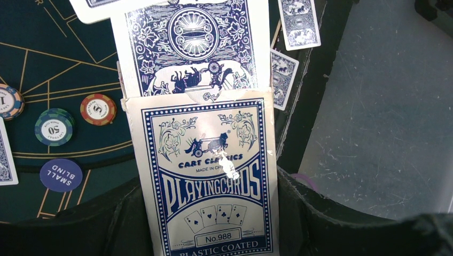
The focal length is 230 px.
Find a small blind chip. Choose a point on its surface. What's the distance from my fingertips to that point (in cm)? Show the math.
Where the fingertips would meet: at (217, 167), depth ≈ 14.8 cm
Small blind chip: at (61, 175), depth ≈ 29.2 cm
Ahead = object depth - fingertip depth = 29.2 - 14.8 = 14.4 cm
Right of the fingertips ≈ -20.9 cm
Down from the fingertips ≈ 3.4 cm
Distance = sqrt(ahead^2 + right^2 + down^2) = sqrt(14.4^2 + (-20.9)^2 + 3.4^2) = 25.6 cm
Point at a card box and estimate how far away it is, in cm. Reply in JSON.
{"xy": [209, 186], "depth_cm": 10.2}
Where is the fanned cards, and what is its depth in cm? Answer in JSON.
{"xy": [192, 48], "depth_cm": 9.6}
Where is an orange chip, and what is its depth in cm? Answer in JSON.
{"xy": [98, 109], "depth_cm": 29.2}
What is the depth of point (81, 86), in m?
0.297
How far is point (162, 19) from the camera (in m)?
0.092
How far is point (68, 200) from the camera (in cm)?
30.2
